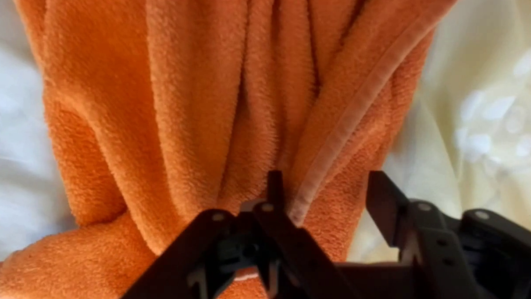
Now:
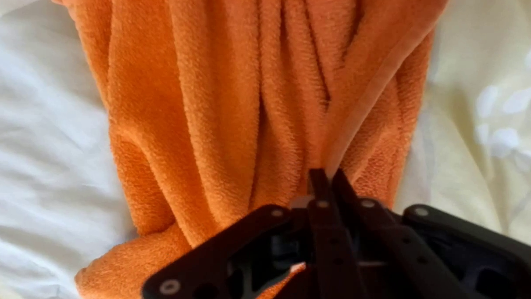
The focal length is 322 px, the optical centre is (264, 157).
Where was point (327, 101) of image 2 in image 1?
[317, 87]
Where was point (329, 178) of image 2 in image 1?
moved
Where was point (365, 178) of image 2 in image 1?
[345, 174]
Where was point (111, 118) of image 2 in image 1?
[48, 79]
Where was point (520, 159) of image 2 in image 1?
[487, 164]
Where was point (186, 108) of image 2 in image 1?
[153, 78]
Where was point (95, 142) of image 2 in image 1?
[20, 106]
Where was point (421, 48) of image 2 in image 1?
[422, 43]
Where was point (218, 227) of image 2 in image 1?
[181, 221]
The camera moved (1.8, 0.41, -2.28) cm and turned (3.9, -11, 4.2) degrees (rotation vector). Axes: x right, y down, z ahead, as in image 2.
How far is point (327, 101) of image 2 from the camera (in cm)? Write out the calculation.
Match in image 1: (317, 87)
Lens distortion: small
Without the rotation = (317, 87) rotated by (-3.9, 11, -4.2) degrees = (377, 101)
Shift in x = 377 - 327 = 50 px
Pixels from centre = 377 - 264 = 113 px
Depth = (focal length · move right - pixels from centre · move ahead) / shift = (322 · 1.8 - 113 · (-2.28)) / 50 = (579.6 - (-257.64)) / 50 = 837.24 / 50 = 16.7 cm
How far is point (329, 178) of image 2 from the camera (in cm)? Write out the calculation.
Match in image 1: it moved, so can't triangulate
Depth by eye ≈ 15.9 cm
